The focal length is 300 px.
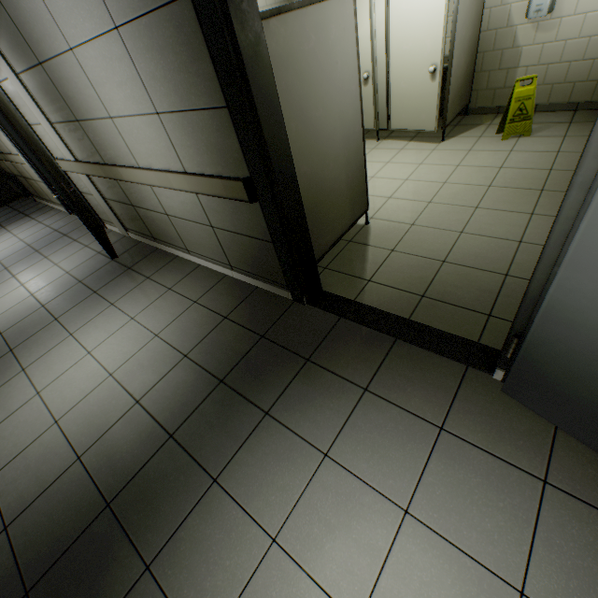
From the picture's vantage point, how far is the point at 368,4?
4121mm

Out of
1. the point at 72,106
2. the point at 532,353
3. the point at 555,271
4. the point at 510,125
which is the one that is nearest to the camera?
the point at 555,271

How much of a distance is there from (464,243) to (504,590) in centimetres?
251

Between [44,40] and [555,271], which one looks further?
[44,40]

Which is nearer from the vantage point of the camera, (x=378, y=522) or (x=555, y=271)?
(x=555, y=271)

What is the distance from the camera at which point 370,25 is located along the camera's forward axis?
427 centimetres

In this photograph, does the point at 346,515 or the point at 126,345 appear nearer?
the point at 346,515

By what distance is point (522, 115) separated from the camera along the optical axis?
4059 millimetres

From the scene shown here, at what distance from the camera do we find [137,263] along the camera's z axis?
13.2ft

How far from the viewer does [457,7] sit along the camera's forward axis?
11.9 feet

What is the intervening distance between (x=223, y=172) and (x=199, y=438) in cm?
192

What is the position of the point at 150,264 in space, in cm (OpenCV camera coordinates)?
(-195, -45, 394)

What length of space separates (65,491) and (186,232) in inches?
97.1

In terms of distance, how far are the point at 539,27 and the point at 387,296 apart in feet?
15.6

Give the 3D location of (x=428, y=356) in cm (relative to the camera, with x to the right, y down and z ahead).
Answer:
(92, 41, 213)

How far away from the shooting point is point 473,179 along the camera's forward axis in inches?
145

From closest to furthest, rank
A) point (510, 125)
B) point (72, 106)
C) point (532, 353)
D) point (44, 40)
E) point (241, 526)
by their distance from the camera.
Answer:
point (532, 353)
point (241, 526)
point (44, 40)
point (72, 106)
point (510, 125)

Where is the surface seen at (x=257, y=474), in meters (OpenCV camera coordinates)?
(-0.25, 1.07, 1.83)

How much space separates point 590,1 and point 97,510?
729 centimetres

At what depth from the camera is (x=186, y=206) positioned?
9.65ft

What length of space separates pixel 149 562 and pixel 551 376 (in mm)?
2320

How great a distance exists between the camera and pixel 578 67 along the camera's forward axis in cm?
414

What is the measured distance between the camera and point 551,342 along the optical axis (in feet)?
4.52
